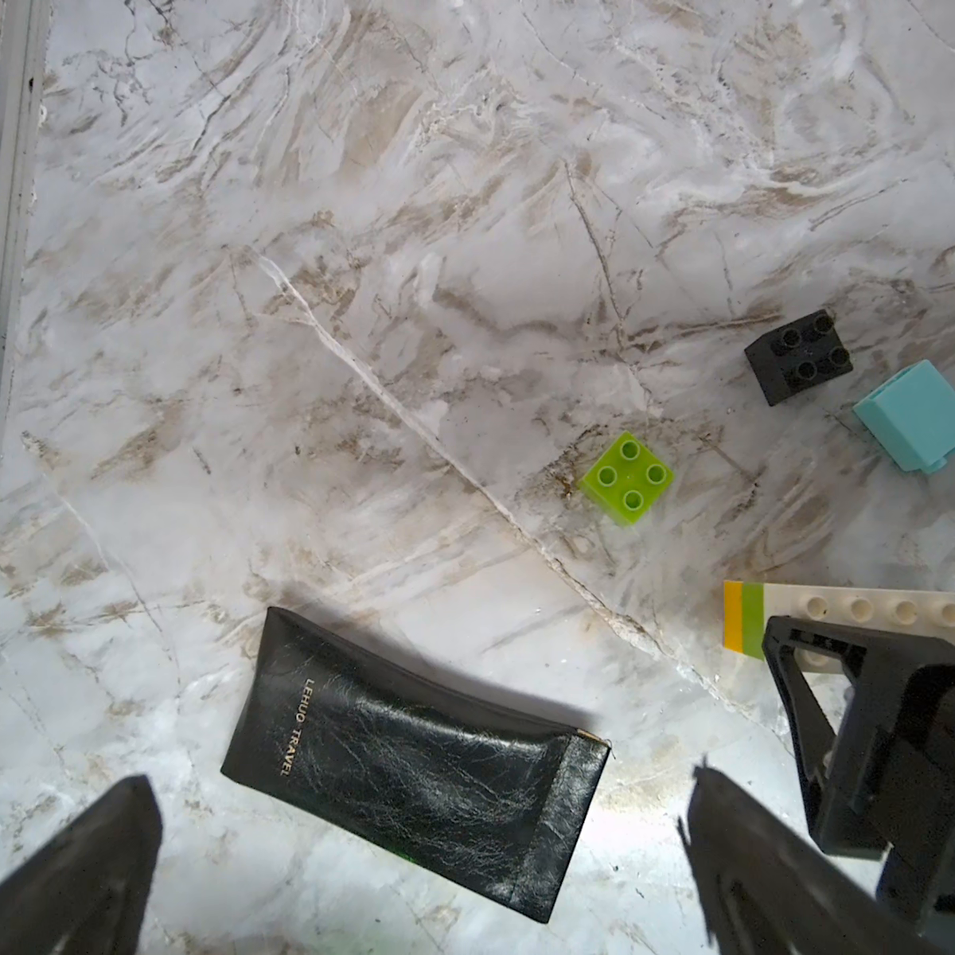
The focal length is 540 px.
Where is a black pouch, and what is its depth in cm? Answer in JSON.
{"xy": [412, 769], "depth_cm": 25.5}
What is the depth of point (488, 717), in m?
0.26
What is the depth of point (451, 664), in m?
0.28
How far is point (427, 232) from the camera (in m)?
0.30
